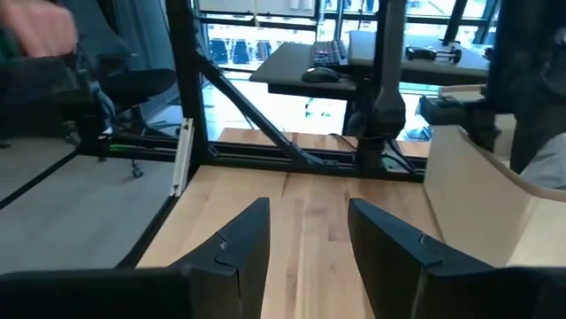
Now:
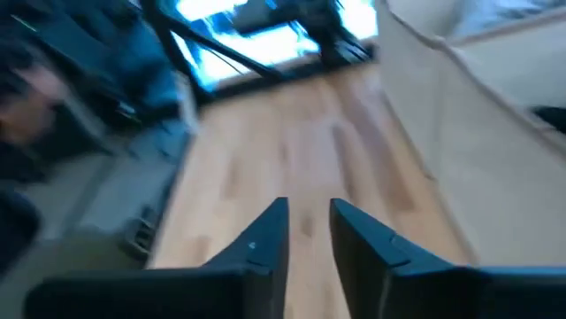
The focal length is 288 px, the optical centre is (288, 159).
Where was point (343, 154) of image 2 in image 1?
out of view
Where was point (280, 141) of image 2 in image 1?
[288, 260]
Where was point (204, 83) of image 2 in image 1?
[212, 136]
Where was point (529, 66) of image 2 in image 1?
out of view
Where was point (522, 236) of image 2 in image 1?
out of view
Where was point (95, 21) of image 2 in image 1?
[119, 13]
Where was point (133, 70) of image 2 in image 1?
[138, 72]
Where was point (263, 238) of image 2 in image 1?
on the gripper
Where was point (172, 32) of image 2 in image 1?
[197, 69]
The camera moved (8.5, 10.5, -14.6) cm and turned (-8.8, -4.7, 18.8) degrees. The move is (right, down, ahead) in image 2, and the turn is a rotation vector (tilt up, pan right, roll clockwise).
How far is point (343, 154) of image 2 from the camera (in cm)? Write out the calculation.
Same point in image 1: out of view, so can't triangulate
Depth by eye ≈ 49.4 cm
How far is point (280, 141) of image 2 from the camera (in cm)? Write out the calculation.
Same point in image 1: (288, 260)
Lens distortion: small
Without the rotation = (288, 260) rotated by (8.8, 4.7, -18.8) degrees = (335, 205)
Parallax in y = 205 - 141 = 64 px
Pixels from centre = 205 - 159 = 46 px
Depth = (focal length * move down - pixels from centre * move ahead) / parallax = (288 * 10.5 - 46 * (-14.6)) / 64 = (3024 - (-671.6)) / 64 = 3695.6 / 64 = 57.7 cm
